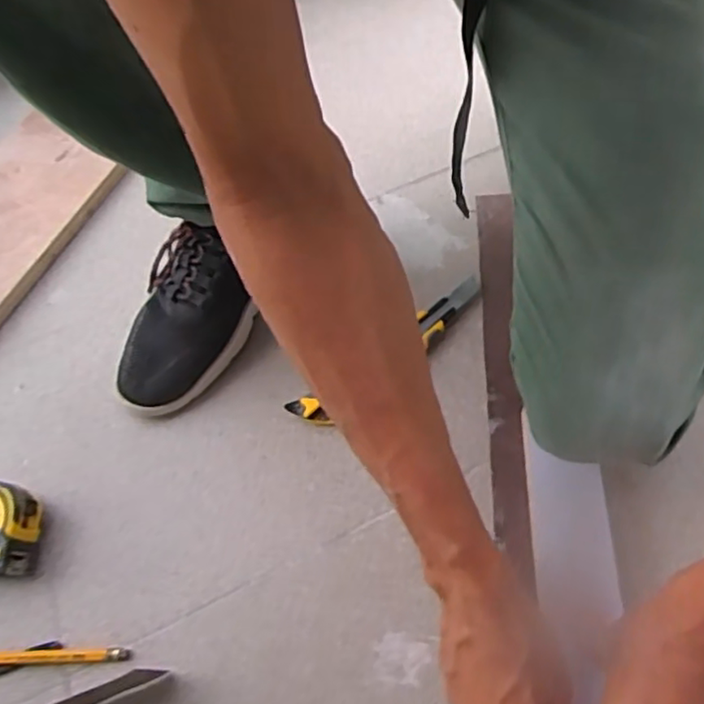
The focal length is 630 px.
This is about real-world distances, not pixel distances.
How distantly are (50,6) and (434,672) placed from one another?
1.533ft

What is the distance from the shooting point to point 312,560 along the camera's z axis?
1.634 feet

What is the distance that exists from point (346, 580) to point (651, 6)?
432 millimetres

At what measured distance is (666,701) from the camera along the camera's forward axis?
316 millimetres

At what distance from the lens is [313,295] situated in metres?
0.30

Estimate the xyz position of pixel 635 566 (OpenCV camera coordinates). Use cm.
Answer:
(21.2, 15.9, 46.4)

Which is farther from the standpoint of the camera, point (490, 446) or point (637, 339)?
point (490, 446)

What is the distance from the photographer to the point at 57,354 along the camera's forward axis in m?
0.62

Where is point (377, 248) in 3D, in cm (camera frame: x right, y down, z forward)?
(1.4, -5.3, 32.0)

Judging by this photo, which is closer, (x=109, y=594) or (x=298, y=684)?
(x=298, y=684)

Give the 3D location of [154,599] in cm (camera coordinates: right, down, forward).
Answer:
(-14.5, 18.4, 49.5)

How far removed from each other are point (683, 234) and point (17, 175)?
2.197 ft

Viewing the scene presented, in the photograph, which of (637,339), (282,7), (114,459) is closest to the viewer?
(282,7)

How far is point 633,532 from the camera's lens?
47.6 centimetres

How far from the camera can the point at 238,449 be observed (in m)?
0.54

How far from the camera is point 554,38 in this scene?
14.84 inches

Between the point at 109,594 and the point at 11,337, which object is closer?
the point at 109,594

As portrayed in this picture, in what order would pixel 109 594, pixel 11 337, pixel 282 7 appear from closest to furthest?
pixel 282 7 → pixel 109 594 → pixel 11 337

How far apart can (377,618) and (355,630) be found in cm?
1.8

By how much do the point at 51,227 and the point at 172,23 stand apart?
0.49 meters

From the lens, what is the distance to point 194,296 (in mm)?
536

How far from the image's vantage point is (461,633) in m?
0.35
